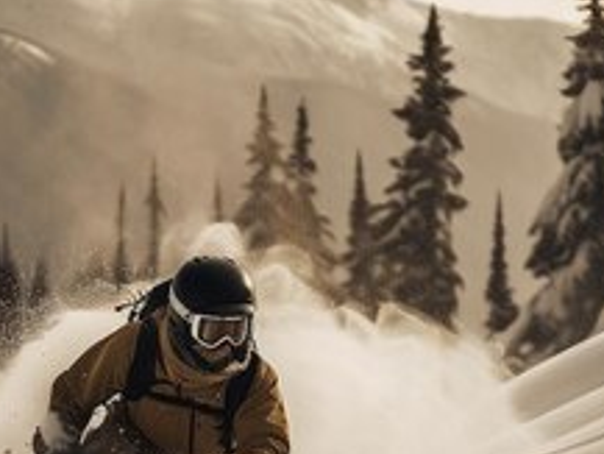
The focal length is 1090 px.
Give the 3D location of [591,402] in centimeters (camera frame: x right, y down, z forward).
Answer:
(220, 136, 860)

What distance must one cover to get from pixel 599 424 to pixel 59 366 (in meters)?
3.77

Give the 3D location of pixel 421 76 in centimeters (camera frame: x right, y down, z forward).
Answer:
(427, -543, 4099)

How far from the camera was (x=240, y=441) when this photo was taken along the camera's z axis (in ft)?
19.7

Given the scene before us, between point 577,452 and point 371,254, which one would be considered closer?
point 577,452

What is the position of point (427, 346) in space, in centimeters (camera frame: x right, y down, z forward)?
(119, 117, 1065)

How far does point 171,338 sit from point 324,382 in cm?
249

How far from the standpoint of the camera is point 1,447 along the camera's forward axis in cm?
684

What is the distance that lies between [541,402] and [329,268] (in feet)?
114

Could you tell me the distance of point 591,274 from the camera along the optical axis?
104 ft

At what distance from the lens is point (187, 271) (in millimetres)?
5897

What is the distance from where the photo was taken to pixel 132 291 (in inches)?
300

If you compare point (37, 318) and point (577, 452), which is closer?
point (577, 452)

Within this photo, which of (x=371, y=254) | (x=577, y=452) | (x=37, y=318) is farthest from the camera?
(x=371, y=254)

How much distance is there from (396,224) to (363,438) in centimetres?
3306

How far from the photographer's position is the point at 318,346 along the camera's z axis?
29.8 ft

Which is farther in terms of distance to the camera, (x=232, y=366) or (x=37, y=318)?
(x=37, y=318)

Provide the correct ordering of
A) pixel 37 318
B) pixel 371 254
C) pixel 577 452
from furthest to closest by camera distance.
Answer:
pixel 371 254 > pixel 37 318 > pixel 577 452

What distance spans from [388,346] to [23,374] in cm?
370

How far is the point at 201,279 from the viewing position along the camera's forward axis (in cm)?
586

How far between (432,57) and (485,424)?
106 feet

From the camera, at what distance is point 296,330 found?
946 cm

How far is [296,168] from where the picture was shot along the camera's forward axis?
154ft
